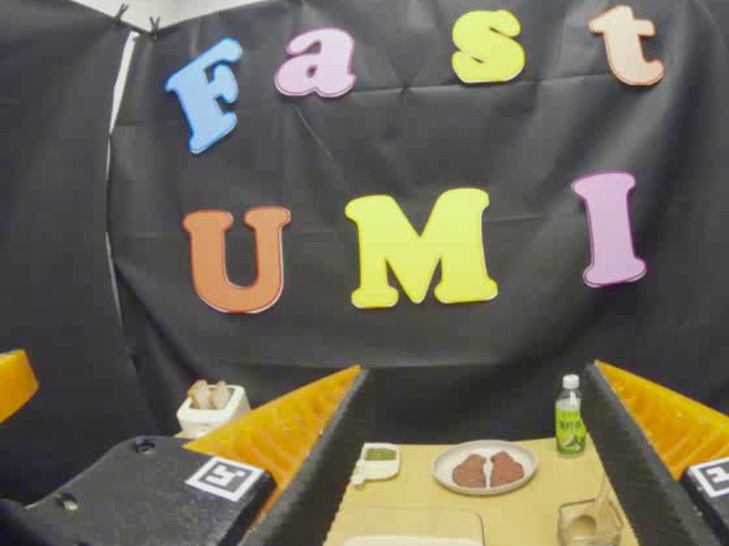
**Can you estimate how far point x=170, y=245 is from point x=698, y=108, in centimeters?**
around 153.5 centimeters

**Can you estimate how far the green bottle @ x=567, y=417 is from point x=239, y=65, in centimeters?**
around 131.3 centimeters

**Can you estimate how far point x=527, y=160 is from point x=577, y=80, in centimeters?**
around 29.7 centimeters

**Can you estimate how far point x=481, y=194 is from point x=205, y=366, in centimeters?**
around 92.6 centimeters

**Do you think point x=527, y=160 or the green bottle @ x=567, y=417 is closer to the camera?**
the green bottle @ x=567, y=417

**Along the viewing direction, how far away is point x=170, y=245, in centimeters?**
around 111.0 centimeters

